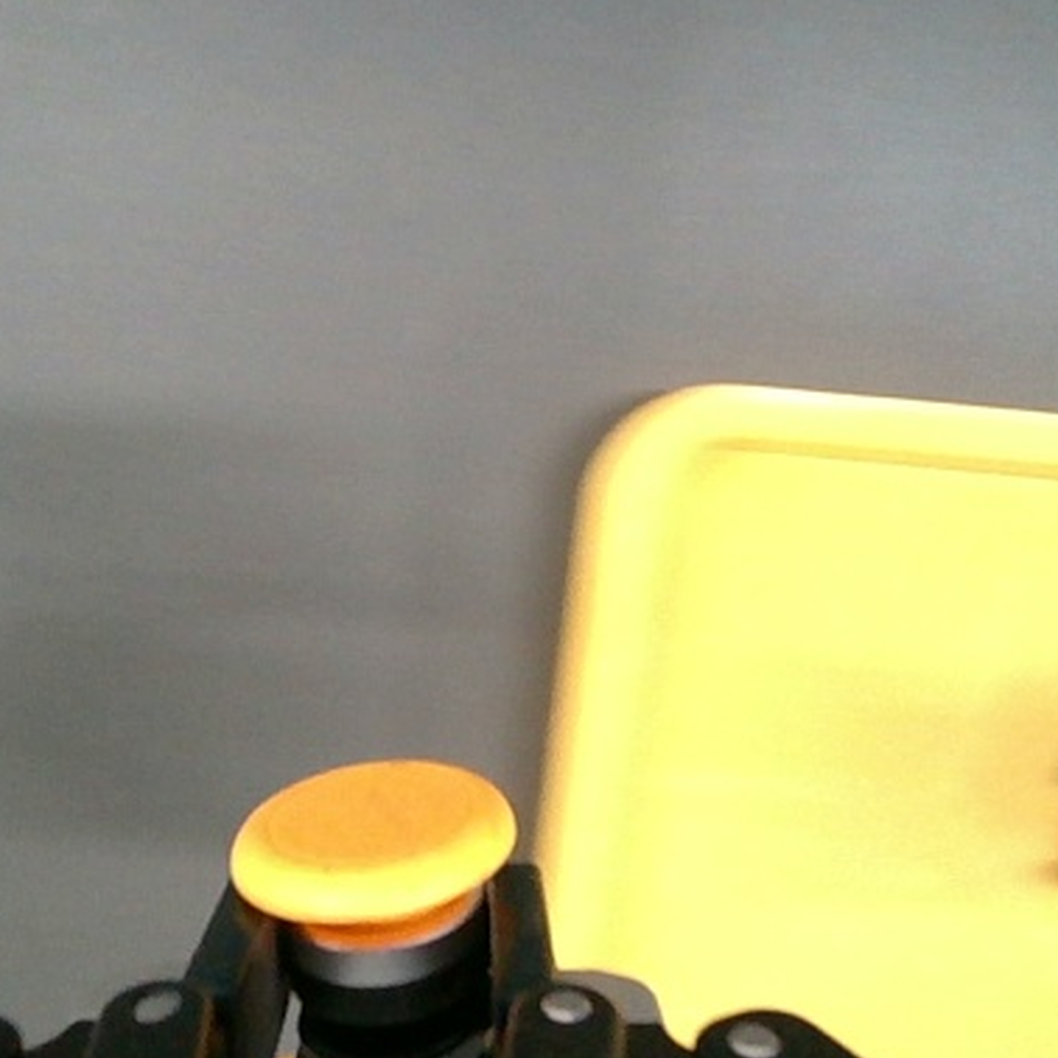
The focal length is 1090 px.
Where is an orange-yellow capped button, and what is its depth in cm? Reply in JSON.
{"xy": [376, 843], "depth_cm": 14.2}
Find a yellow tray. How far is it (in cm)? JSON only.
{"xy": [877, 720], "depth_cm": 35.3}
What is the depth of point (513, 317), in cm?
32.4
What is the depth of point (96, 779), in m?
0.379
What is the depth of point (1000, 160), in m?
0.304
